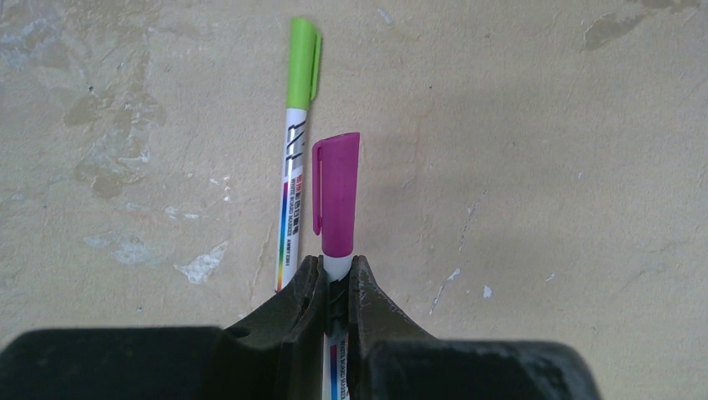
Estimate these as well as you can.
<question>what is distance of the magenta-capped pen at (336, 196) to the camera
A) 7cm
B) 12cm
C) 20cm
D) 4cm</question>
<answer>B)</answer>
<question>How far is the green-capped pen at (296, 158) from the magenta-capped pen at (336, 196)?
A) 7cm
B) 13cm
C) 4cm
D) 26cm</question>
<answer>A)</answer>
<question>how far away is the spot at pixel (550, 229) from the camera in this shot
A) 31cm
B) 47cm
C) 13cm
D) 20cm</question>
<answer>D)</answer>
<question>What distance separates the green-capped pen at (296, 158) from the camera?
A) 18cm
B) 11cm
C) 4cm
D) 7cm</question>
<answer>A)</answer>
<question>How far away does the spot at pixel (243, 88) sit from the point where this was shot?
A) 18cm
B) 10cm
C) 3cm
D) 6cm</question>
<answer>A)</answer>
